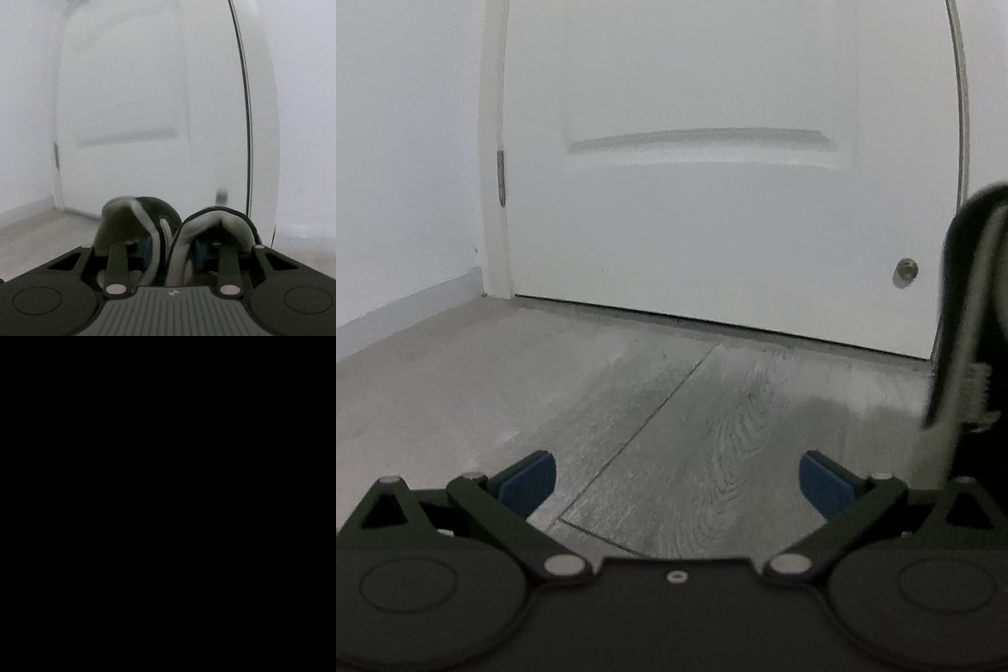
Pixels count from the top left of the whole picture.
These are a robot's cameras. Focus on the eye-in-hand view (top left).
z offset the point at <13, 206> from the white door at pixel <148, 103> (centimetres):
11.7
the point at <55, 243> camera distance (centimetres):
49.2
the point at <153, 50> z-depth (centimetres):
49.0
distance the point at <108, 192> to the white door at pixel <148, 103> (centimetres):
33.4
